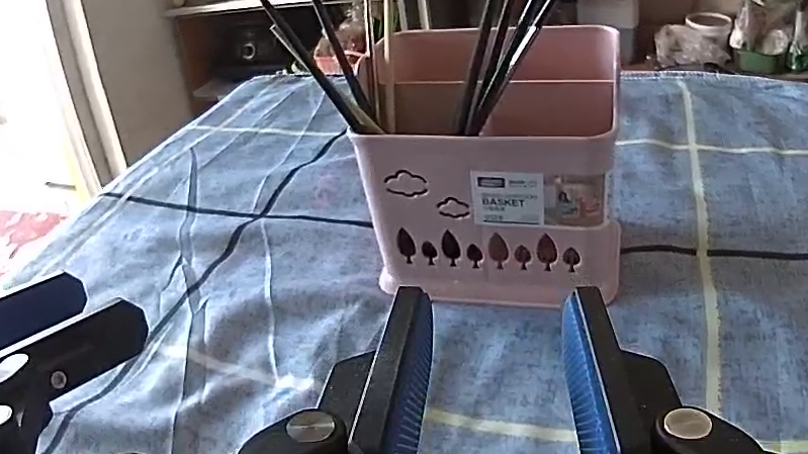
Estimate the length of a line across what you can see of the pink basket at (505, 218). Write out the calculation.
Actual size ≈ 13.8 cm
Edge pixels: (360, 167), (612, 166)
Size in pixels = √((612 - 360)² + (167 - 166)²) = 252 px
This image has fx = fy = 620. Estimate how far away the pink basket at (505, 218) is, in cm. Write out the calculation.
Distance = focal length × actual size / size in pixels = 620 × 13.8 / 252 = 34.0 cm
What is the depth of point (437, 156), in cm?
32.9
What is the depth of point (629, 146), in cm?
52.8
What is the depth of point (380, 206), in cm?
35.6
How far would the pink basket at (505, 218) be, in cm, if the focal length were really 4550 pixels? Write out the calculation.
Distance = focal length × actual size / size in pixels = 4550 × 13.8 / 252 = 249.2 cm
